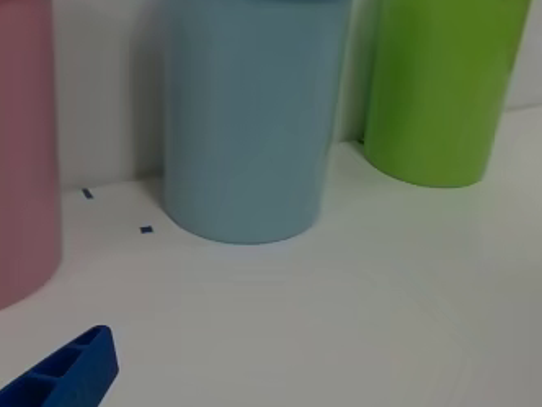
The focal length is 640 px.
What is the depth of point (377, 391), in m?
0.425
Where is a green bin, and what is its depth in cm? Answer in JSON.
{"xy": [444, 59], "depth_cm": 65.0}
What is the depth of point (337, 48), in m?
0.536
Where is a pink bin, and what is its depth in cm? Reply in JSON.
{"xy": [17, 237], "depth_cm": 44.4}
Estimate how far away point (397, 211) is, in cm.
65.8
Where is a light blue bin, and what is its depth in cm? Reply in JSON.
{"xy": [250, 74], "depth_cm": 49.6}
